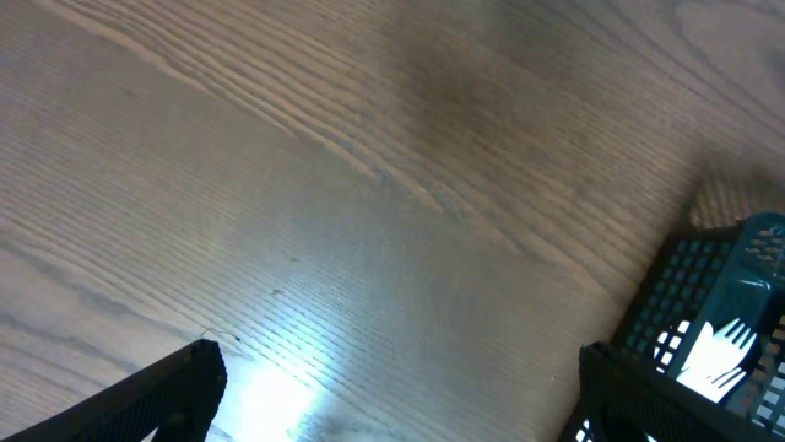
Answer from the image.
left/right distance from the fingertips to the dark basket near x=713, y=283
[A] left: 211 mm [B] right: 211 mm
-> [B] right: 211 mm
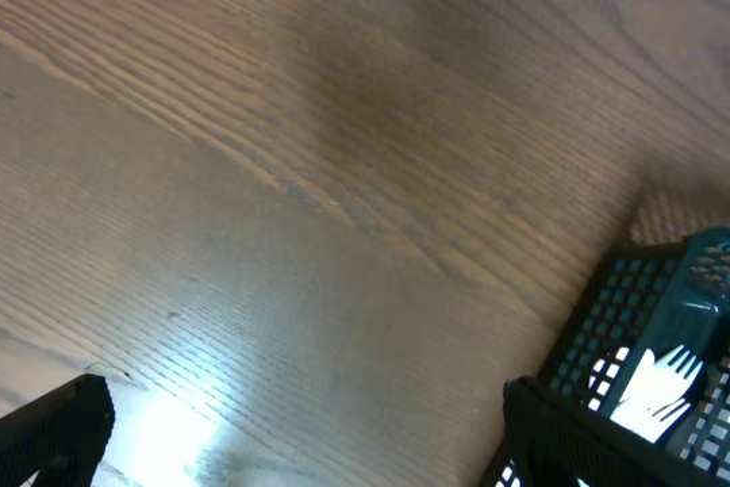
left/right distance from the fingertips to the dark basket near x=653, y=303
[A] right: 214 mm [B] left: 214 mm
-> [A] right: 214 mm
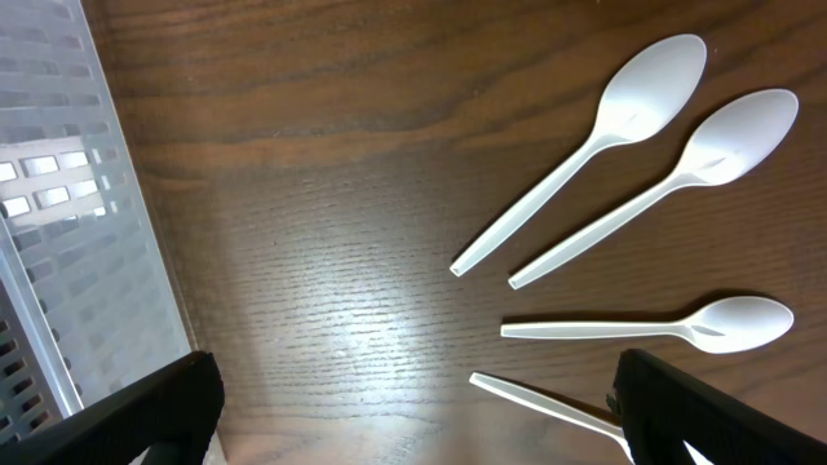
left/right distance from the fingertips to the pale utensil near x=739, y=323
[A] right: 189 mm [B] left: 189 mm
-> [A] right: 189 mm
